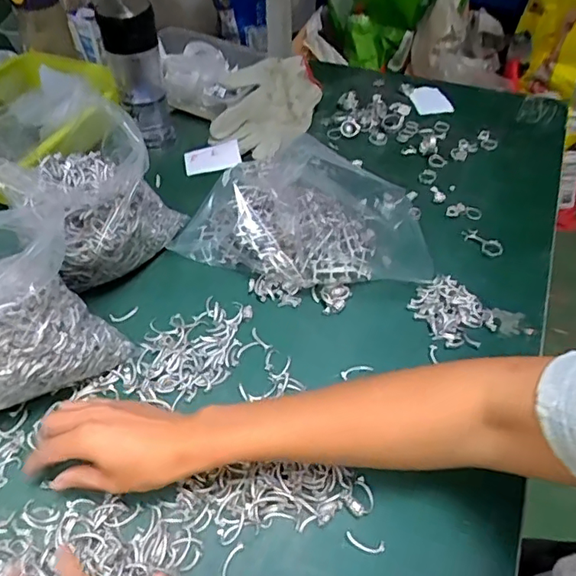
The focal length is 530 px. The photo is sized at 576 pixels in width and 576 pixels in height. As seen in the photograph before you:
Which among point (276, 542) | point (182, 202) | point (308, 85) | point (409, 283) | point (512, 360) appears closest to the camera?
point (512, 360)

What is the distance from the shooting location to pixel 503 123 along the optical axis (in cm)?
74.2

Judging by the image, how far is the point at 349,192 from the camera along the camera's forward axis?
61.2cm

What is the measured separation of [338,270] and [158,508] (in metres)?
0.293

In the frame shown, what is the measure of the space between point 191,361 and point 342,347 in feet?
0.478

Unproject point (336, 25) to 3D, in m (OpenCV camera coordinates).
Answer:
(0.156, -0.844, 1.703)

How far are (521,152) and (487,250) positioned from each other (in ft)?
0.741

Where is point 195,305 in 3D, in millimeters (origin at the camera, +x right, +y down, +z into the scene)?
(-97, 19, 555)

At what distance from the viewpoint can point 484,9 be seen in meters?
1.450

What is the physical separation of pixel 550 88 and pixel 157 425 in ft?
4.961

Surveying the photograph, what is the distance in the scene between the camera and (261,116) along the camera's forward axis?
0.754 meters

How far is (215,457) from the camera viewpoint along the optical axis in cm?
37.2

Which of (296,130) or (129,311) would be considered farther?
(296,130)

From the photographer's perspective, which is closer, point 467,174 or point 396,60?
point 467,174

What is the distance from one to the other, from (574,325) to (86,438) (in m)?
1.418

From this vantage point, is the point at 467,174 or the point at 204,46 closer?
the point at 467,174

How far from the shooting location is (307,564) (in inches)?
15.38

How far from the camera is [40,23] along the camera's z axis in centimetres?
77.5

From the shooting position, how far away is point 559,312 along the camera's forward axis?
57.75 inches

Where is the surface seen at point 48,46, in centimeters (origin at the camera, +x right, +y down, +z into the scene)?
(-36.3, -36.6, 80.3)

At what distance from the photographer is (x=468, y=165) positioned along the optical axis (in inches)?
28.03

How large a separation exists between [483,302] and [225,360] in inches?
10.62

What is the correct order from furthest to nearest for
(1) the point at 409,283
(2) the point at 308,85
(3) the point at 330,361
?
1. (2) the point at 308,85
2. (1) the point at 409,283
3. (3) the point at 330,361
